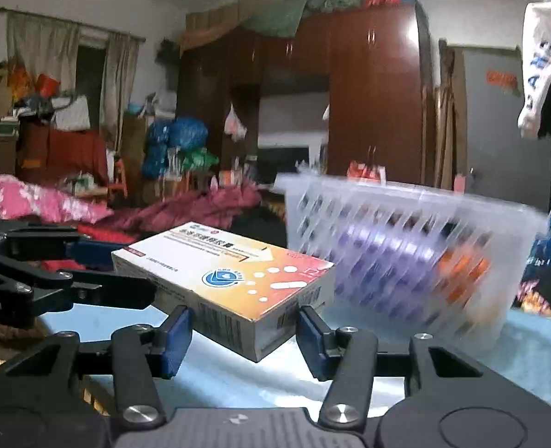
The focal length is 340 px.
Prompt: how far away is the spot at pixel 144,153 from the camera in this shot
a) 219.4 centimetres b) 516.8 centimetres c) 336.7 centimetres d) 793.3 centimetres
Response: c)

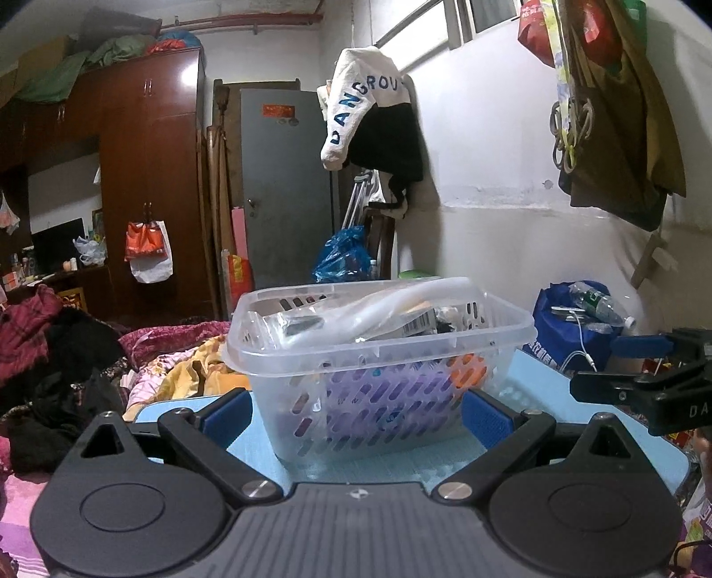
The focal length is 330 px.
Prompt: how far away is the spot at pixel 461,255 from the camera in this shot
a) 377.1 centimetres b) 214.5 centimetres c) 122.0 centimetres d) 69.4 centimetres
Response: c)

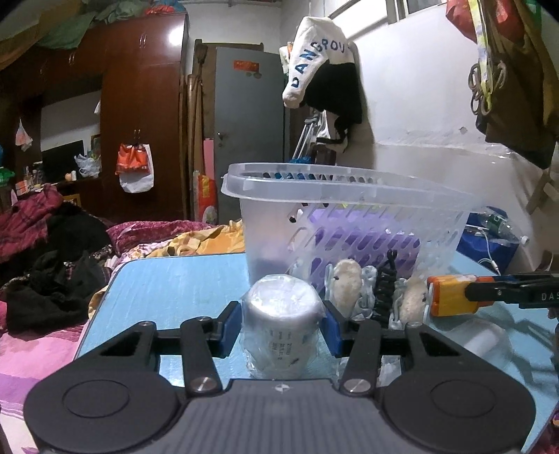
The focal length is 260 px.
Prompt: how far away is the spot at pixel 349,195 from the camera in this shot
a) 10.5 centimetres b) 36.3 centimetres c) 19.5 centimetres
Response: c)

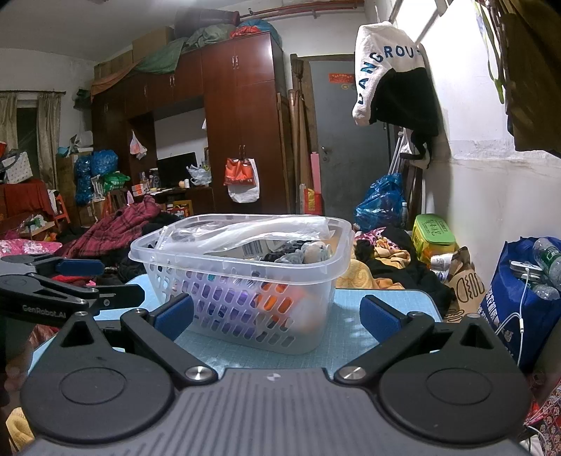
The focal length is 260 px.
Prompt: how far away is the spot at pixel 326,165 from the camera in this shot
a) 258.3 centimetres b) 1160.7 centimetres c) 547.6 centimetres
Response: a)

